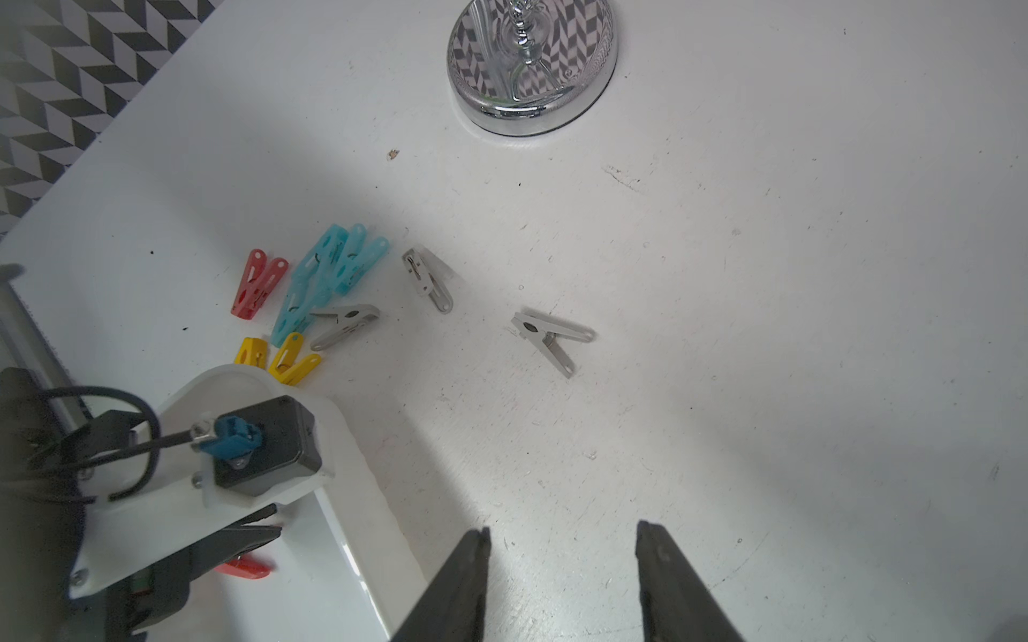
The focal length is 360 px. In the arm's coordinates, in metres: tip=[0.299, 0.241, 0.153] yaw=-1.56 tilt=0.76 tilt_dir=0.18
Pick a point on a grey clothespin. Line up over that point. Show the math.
Grey clothespin: pixel (540, 330)
Where the gripper would land: (571, 481)
Error right in the image ≈ -0.019 m
Error up in the image ≈ 0.092 m
Image right, in the arm's axes = (cos(yaw), sin(yaw)) = (cos(-1.56), sin(-1.56)) = (0.011, -1.000)
Image up, in the arm's axes = (-sin(yaw), cos(yaw)) = (1.000, 0.011)
Move = error right · image right + error up · image up = -0.019 · (0.011, -1.000) + 0.092 · (1.000, 0.011) = (0.092, 0.020) m
Goal = tip + move = (0.299, 0.241) + (0.092, 0.020) = (0.391, 0.261) m
Distance to move = √(0.092² + 0.020²) = 0.094 m
Lined up before moving (within 0.02 m)? 0.094 ≥ 0.02, so no
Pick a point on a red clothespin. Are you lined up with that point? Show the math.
Red clothespin: pixel (258, 282)
Where the gripper would land: (571, 481)
Error right in the image ≈ -0.253 m
Error up in the image ≈ 0.137 m
Image right, in the arm's axes = (cos(yaw), sin(yaw)) = (cos(-1.56), sin(-1.56)) = (0.011, -1.000)
Image up, in the arm's axes = (-sin(yaw), cos(yaw)) = (1.000, 0.011)
Move = error right · image right + error up · image up = -0.253 · (0.011, -1.000) + 0.137 · (1.000, 0.011) = (0.134, 0.255) m
Goal = tip + move = (0.299, 0.241) + (0.134, 0.255) = (0.433, 0.496) m
Distance to move = √(0.134² + 0.255²) = 0.288 m
Lined up (within 0.02 m)? 0.288 ≥ 0.02, so no
